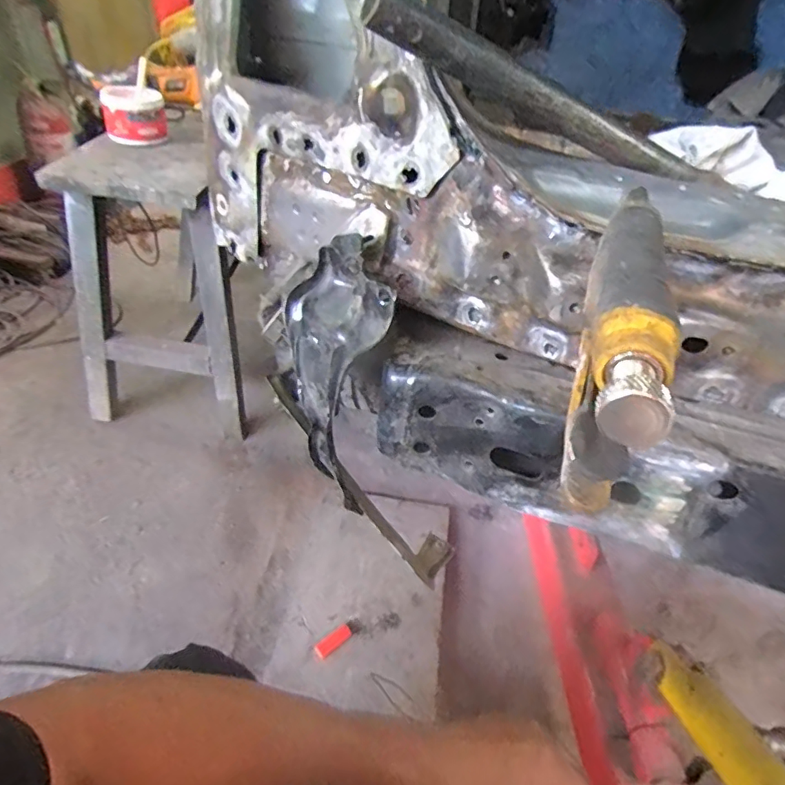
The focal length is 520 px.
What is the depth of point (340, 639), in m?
0.922
